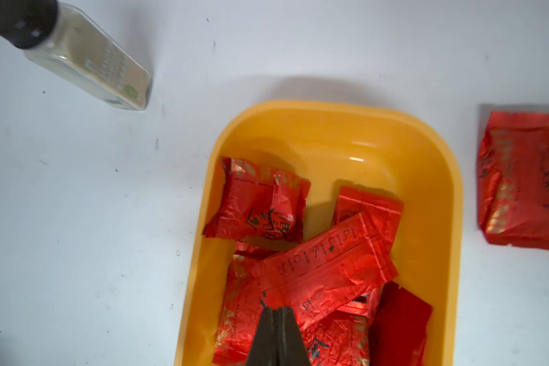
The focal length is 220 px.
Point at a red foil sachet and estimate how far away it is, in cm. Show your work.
Position in the image: (527, 168)
Opposite edges: (523, 247), (530, 112)
Apparent span = √((530 − 523)² + (247 − 112)²) = 135 px
True span ≈ 10.2 cm
Depth = focal length × true span ÷ apparent span = 220 × 10.2 ÷ 135 = 16.6 cm
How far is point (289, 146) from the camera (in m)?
0.204
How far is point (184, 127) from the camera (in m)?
0.233
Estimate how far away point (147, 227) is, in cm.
22.7
